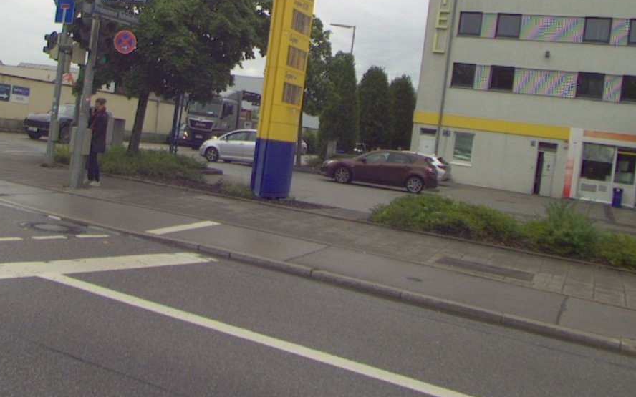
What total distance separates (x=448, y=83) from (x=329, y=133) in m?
7.59

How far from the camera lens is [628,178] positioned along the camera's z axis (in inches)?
1482

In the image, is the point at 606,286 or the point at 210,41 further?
the point at 210,41

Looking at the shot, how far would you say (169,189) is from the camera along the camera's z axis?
47.9 feet

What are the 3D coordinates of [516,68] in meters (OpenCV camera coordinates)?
(10.84, -7.05, 40.99)

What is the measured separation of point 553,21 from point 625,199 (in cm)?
920

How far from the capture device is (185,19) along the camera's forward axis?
51.2 ft

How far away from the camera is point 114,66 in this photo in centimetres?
1651

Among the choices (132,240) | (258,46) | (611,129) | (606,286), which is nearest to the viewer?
(132,240)

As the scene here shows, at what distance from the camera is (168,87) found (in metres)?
16.3

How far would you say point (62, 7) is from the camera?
615 inches

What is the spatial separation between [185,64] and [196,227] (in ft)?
18.7

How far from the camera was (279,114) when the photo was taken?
14.7 meters

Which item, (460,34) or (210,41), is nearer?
(210,41)

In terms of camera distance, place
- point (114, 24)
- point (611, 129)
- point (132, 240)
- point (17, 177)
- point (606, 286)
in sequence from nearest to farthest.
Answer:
point (132, 240), point (606, 286), point (17, 177), point (114, 24), point (611, 129)

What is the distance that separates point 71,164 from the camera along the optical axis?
1659cm

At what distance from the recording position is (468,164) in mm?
39565

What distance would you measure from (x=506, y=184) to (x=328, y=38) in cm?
1298

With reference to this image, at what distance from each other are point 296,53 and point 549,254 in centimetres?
630

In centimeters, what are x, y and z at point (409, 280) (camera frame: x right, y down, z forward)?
(106, 93, 889)

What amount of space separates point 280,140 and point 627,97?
1288 inches

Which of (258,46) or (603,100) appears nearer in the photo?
(258,46)

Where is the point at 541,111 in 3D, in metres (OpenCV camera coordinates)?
(11.27, -4.36, 38.27)
